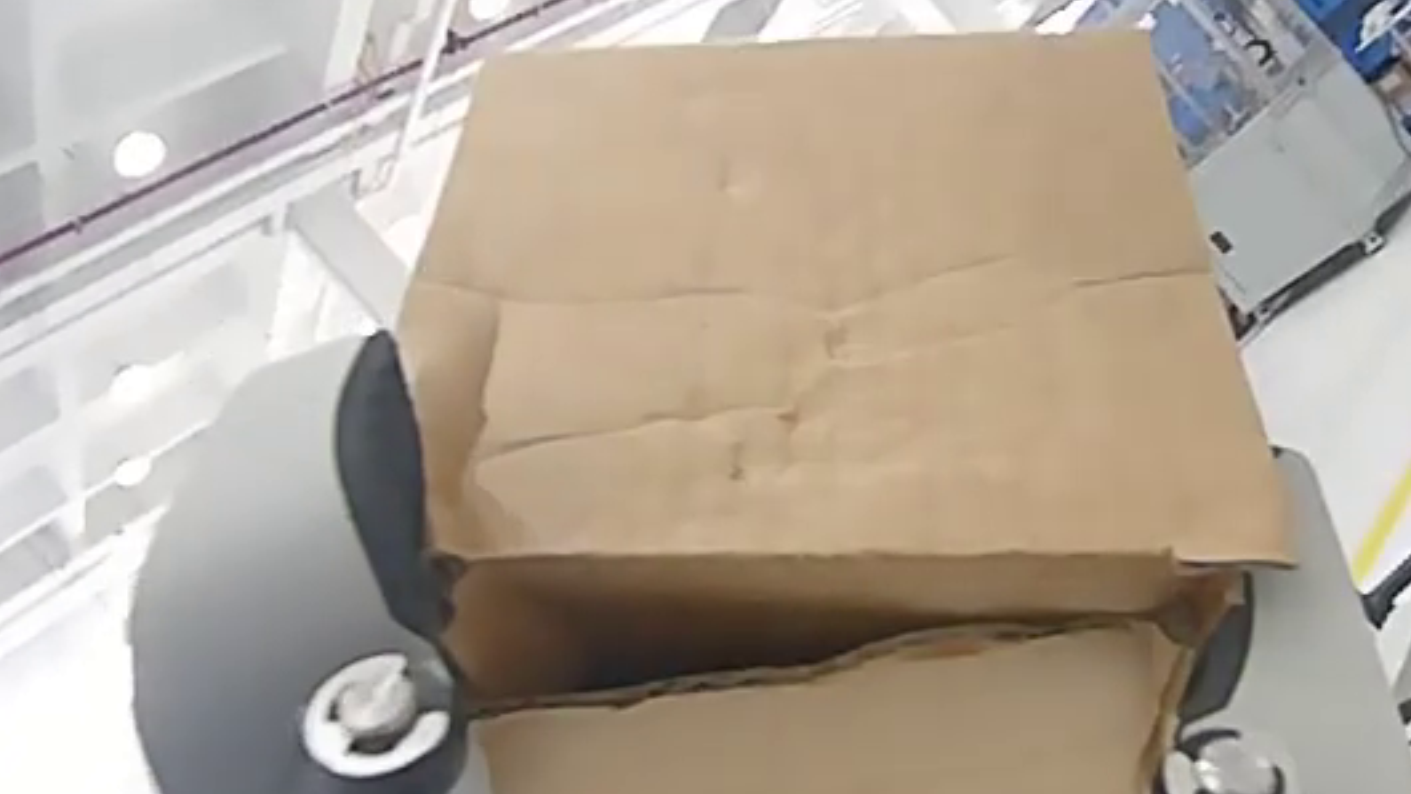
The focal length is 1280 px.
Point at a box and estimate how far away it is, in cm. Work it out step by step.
Position in the image: (834, 403)
Edges: (431, 504), (1264, 444)
Apparent span = sqrt((1264 - 431)**2 + (504 - 444)**2) = 835 px
True span ~ 7.3 cm
Depth = focal length * true span / apparent span = 1280 * 7.3 / 835 = 11.2 cm
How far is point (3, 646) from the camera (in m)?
7.812
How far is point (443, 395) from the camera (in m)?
0.116
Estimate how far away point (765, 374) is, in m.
0.117
